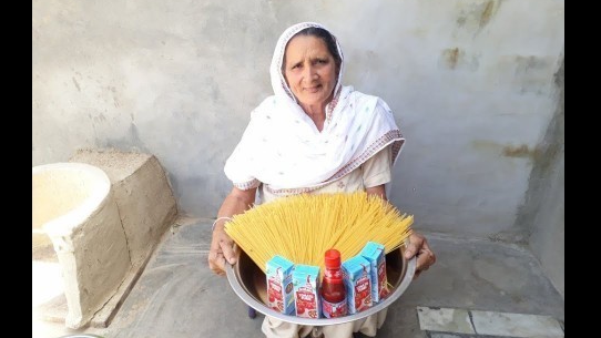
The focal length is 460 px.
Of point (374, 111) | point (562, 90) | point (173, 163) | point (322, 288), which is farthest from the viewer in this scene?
point (173, 163)

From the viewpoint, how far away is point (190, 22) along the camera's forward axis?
2401 mm

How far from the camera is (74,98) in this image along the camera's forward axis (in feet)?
8.88

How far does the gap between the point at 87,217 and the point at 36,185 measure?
0.56 m

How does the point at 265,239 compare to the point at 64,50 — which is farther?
the point at 64,50

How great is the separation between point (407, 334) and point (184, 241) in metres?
1.44

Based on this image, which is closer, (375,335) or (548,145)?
(375,335)

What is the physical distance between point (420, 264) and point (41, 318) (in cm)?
190

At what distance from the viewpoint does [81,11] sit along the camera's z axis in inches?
96.7

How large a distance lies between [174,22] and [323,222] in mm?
1479

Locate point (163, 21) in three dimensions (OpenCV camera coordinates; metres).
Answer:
(-0.73, -0.79, 2.42)

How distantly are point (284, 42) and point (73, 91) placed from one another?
5.24ft

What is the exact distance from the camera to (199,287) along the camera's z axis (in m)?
2.49

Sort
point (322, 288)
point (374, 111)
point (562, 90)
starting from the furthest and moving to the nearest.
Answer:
1. point (562, 90)
2. point (374, 111)
3. point (322, 288)

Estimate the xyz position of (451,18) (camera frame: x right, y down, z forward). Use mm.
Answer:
(738, -735, 2218)

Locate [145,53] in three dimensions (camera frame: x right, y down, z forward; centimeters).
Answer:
(-86, -64, 252)

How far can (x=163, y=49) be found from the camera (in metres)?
2.49

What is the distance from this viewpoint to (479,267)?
2.60 meters

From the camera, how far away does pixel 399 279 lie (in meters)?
1.51

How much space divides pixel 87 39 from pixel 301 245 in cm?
184

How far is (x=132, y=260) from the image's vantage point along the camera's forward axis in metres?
2.58

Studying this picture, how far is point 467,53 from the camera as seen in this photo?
2.30 m

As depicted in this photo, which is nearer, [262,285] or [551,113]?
[262,285]
